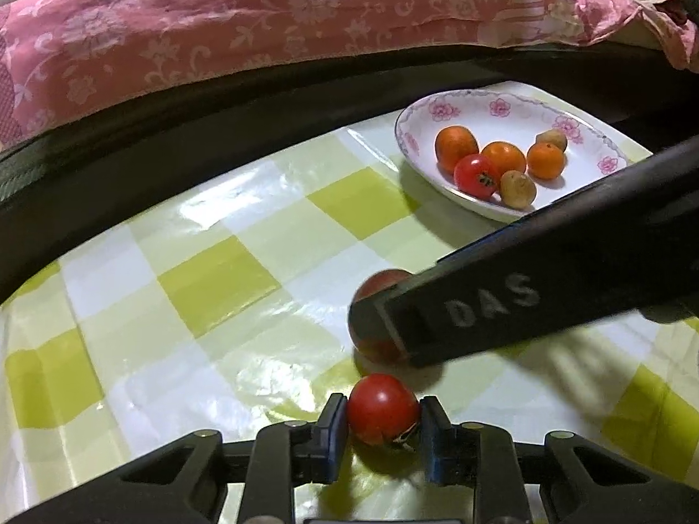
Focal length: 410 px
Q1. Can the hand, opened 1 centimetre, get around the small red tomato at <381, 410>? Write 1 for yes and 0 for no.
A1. 0

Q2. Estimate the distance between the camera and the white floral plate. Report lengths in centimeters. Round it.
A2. 33 centimetres

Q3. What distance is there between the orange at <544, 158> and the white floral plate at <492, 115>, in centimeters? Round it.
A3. 8 centimetres

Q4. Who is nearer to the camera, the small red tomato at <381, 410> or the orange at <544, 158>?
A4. the small red tomato

